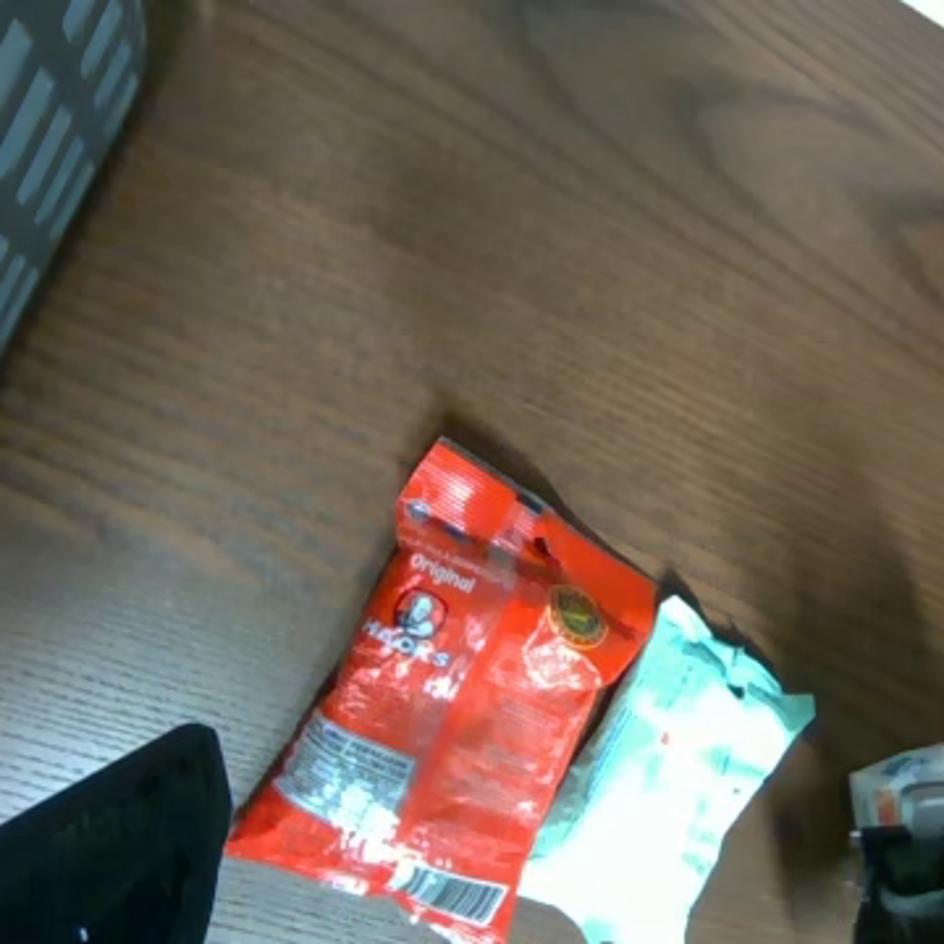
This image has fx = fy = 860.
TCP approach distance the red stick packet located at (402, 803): 14.5 centimetres
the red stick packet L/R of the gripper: left
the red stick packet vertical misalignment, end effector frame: down by 16.2 centimetres
